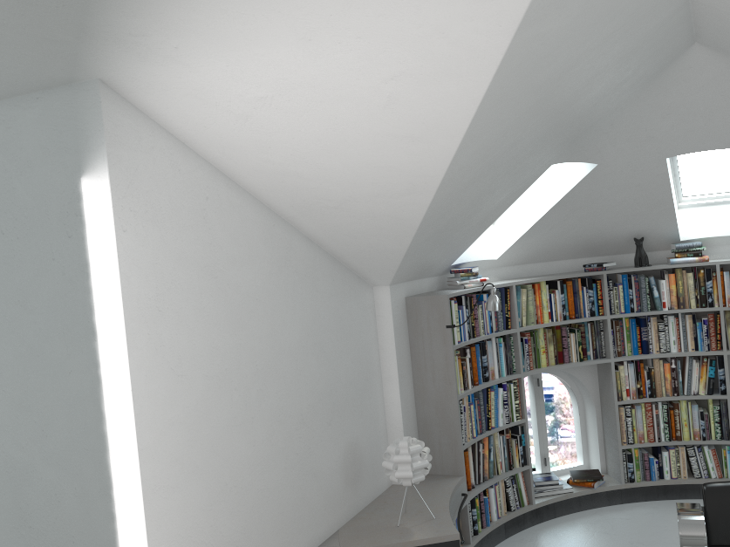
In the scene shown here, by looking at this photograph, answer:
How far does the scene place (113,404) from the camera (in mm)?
3393

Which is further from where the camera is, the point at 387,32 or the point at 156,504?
the point at 156,504

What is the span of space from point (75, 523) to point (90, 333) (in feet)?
2.91

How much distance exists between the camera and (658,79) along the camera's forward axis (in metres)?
5.09

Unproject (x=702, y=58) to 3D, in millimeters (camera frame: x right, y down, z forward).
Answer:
(2180, -1386, 4979)

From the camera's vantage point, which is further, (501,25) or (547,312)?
(547,312)

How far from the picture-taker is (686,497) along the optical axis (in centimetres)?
678

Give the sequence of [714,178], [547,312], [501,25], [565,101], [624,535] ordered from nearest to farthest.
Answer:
[501,25]
[565,101]
[624,535]
[547,312]
[714,178]

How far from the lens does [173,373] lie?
3604mm

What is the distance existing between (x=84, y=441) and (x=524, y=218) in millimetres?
4063

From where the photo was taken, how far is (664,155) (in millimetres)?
5849

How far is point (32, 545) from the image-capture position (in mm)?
3671

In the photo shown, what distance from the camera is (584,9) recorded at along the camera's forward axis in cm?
303

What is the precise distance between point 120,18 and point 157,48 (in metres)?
0.20

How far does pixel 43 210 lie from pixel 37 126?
0.38 metres

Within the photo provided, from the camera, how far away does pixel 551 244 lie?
6.74m

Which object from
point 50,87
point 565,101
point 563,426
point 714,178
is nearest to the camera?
point 50,87

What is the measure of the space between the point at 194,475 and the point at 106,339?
0.80 meters

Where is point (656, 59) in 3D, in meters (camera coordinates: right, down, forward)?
(1.74, -1.28, 4.62)

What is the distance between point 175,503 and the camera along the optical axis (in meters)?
3.56

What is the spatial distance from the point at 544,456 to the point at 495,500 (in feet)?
15.3

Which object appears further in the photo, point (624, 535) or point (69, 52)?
point (624, 535)

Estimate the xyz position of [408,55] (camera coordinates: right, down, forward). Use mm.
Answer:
(168, -841, 2969)
